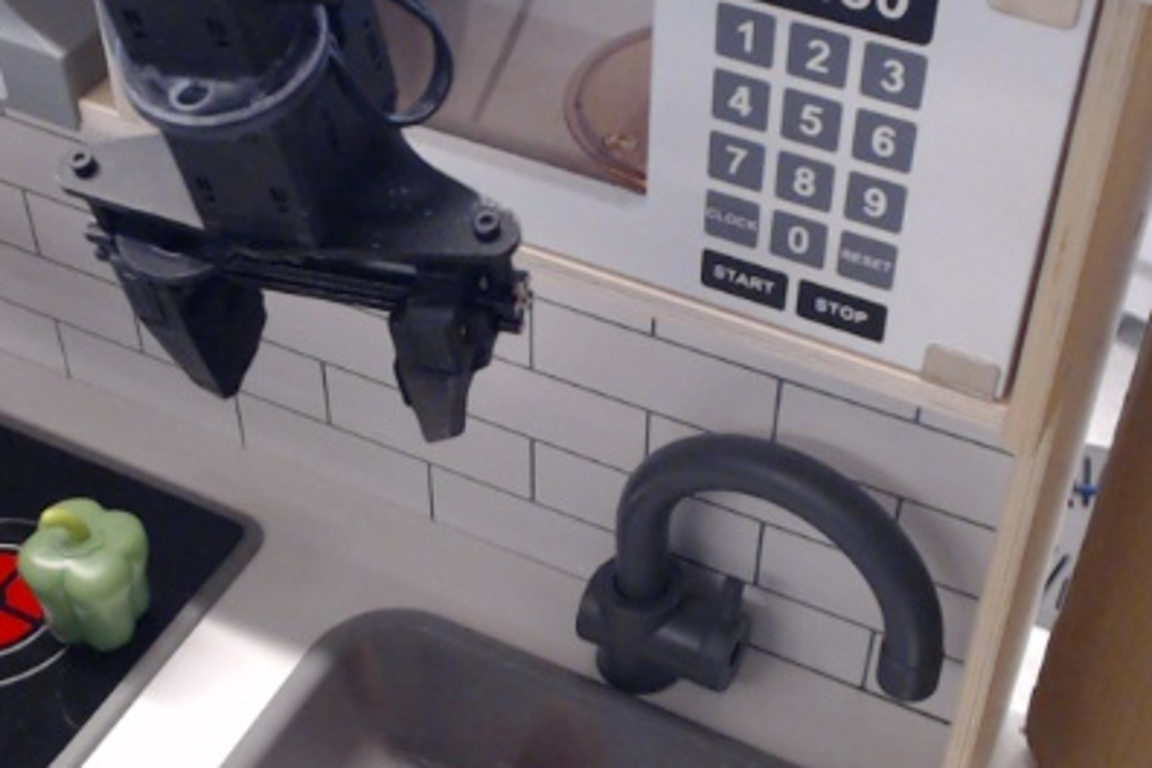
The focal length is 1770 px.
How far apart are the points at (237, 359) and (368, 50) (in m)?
0.094
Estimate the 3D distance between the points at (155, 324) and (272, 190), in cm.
6.8
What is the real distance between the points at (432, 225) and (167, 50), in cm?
6.6
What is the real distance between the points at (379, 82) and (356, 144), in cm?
1.5
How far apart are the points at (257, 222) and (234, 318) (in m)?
0.063
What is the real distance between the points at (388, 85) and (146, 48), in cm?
6.7
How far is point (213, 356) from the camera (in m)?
0.413
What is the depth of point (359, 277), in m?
0.380
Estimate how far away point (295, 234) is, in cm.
35.9
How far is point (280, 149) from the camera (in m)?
0.336
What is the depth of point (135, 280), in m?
0.389
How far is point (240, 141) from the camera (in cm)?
33.8
